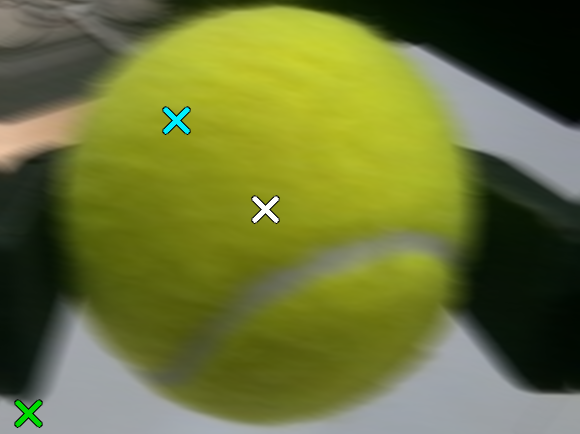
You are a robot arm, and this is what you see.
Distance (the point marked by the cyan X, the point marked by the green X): 214 millimetres
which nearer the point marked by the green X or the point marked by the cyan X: the point marked by the cyan X
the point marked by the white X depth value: 69 millimetres
